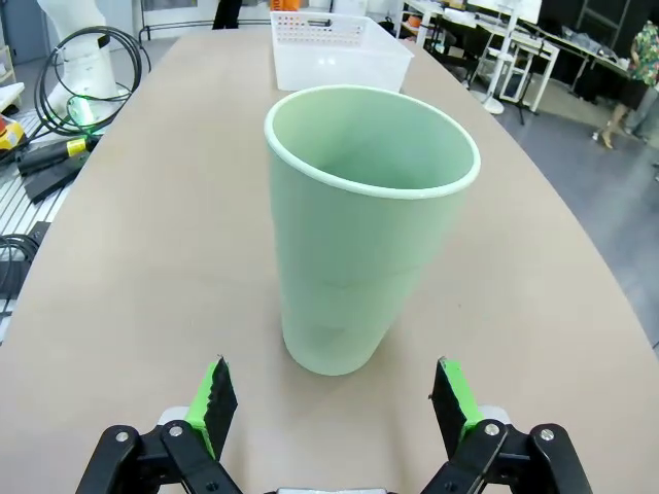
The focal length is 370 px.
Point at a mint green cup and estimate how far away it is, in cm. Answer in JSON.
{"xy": [374, 169], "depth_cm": 19.4}
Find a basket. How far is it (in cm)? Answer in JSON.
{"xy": [321, 48], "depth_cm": 46.0}
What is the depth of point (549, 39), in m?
3.25
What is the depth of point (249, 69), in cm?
57.8
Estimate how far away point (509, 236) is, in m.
0.35
